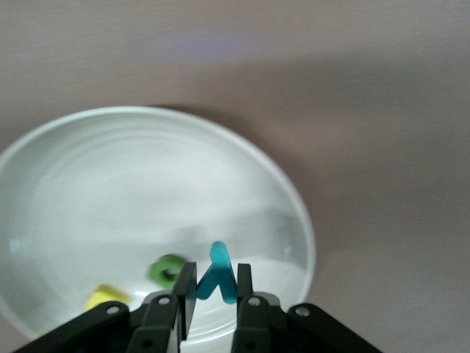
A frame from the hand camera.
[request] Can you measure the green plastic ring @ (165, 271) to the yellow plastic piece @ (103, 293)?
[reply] The Euclidean distance from the green plastic ring @ (165, 271) to the yellow plastic piece @ (103, 293) measures 2.0 inches.
